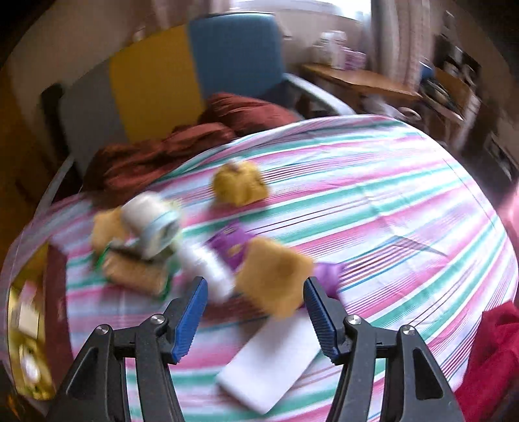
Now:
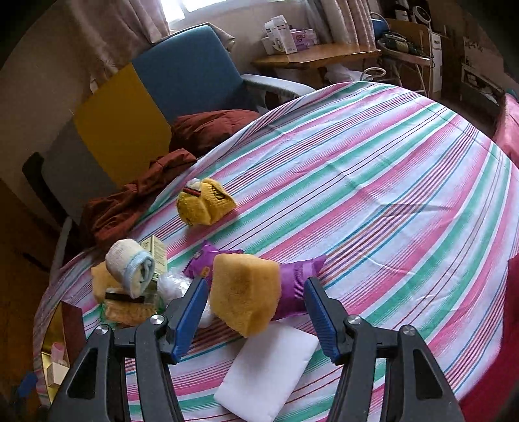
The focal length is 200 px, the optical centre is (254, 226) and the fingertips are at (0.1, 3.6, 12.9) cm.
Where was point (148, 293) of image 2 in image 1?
[160, 256]
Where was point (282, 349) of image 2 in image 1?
[296, 338]
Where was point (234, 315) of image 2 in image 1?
[264, 295]
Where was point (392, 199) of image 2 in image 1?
[404, 233]
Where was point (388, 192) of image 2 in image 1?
[402, 226]
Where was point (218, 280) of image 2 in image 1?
[253, 260]
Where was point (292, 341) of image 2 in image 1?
[306, 332]
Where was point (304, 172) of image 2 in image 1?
[335, 186]
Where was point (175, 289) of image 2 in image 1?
[196, 261]
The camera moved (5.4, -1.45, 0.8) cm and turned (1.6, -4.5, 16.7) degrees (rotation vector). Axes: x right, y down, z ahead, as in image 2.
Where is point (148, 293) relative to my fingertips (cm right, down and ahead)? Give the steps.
Match in image 1: (160, 256)
Lens distortion: too large to triangulate
Depth by eye ≈ 21.5 cm
Right of the camera ≈ -13.3 cm
Down from the camera ≈ 8.4 cm
Offset = (right, down, depth) - fingertips = (-13.3, 8.4, 21.5) - (0.1, 3.6, 12.9) = (-13.4, 4.8, 8.6) cm
Between the fingers? no
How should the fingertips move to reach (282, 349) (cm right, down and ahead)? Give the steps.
Match in image 1: (296, 338)
Lens distortion: too large to triangulate
Depth by eye ≈ 13.9 cm
Right of the camera ≈ 2.3 cm
Down from the camera ≈ 9.9 cm
Offset = (right, down, depth) - fingertips = (2.3, 9.9, 13.9) - (0.1, 3.6, 12.9) = (2.2, 6.3, 1.0) cm
Between the fingers? no
